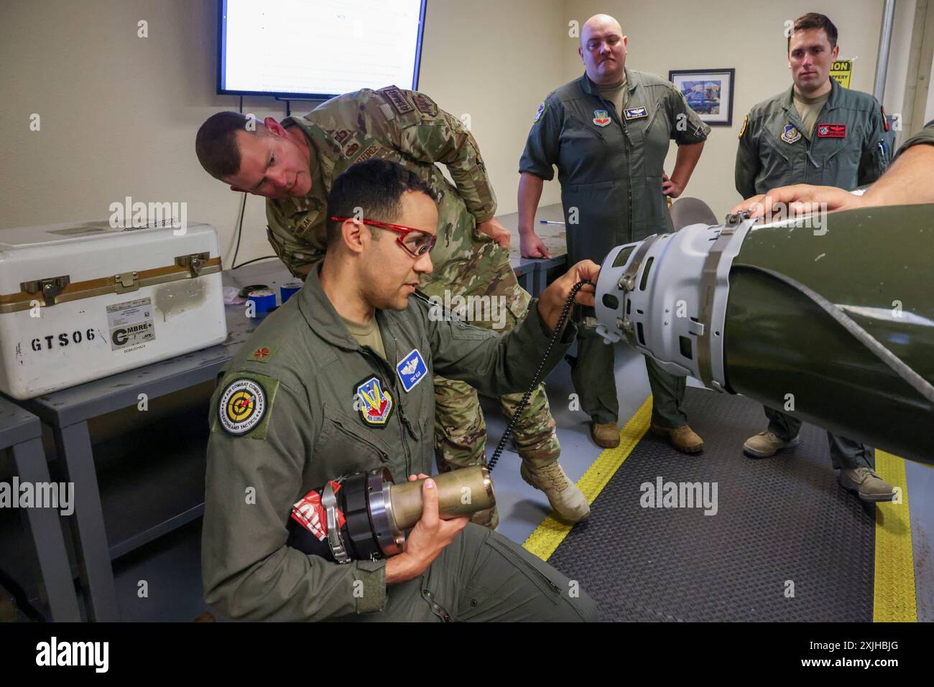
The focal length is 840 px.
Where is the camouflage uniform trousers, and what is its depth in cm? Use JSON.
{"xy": [461, 395], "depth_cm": 254.0}
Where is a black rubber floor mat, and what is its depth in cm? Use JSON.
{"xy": [731, 545], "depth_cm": 260.9}
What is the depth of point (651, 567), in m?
2.520
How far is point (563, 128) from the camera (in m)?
3.186
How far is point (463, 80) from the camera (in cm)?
411.5
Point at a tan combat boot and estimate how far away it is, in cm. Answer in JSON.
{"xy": [557, 491], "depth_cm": 271.9}
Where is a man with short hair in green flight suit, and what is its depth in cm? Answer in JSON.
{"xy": [825, 158], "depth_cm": 314.0}
